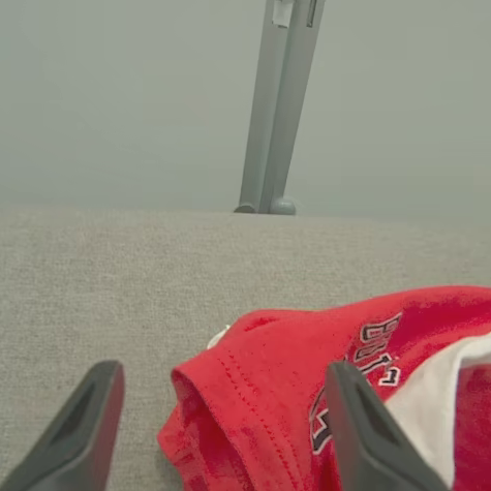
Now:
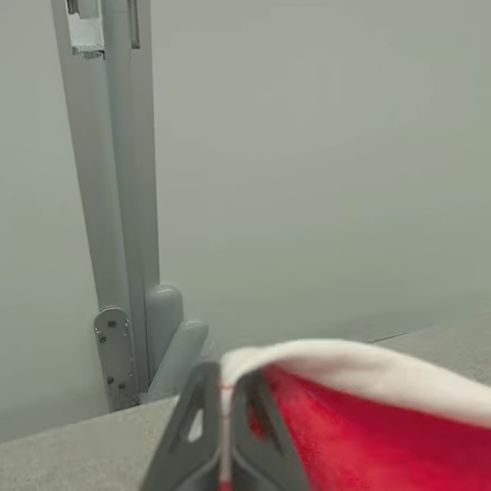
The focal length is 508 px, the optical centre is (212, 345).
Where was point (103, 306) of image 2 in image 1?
[242, 202]
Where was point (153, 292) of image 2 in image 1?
[277, 202]
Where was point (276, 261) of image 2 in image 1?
[372, 188]
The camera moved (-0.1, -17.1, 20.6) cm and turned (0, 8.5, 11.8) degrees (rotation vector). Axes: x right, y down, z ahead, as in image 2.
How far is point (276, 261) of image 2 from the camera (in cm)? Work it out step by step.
In image 1: (372, 188)
Lens distortion: small
Corrected for the turn = (372, 188) rotated by (0, -8.5, -11.8) degrees = (259, 172)
Disparity in y = 172 - 261 = -89 px
Pixels from centre = 172 - 345 = -173 px
Depth = (focal length × move down - pixels from centre × move ahead) / disparity = (508 × (-17.1) - (-173) × 20.6) / (-89) = (-8686.8 - (-3563.8)) / (-89) = -5123 / (-89) = 57.6 cm
